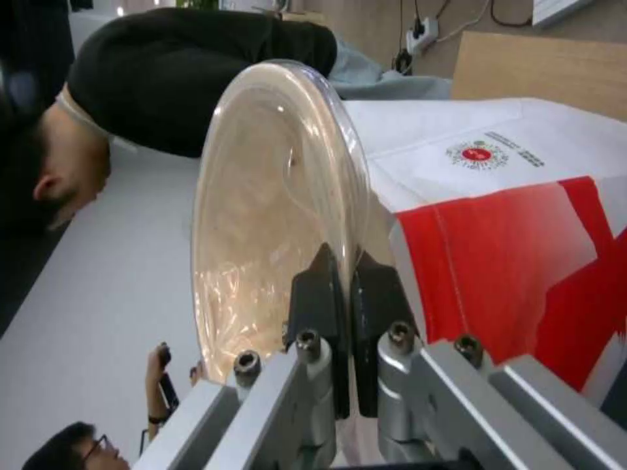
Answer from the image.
The point at <492, 138> or the point at <250, 242>: which one is nearer the camera?
Answer:
point at <250, 242>
I'm wondering how far the point at <133, 233> is from the point at <51, 344>. (Unit: millimeters) Just the number.
Answer:
1235
From the camera, how far is the point at <133, 233> in millimeters? Just the number.
Answer:
4012
How far back from the lens is the point at <65, 348> in millimeters? Just the number.
Answer:
3224
Please report the distance between the lens and the point at <546, 245>. (Unit: millimeters) Just the number.
Answer:
183
dist the point at <65, 348> to the point at <577, 226> in millimeters? Just the number.
Answer:
4136
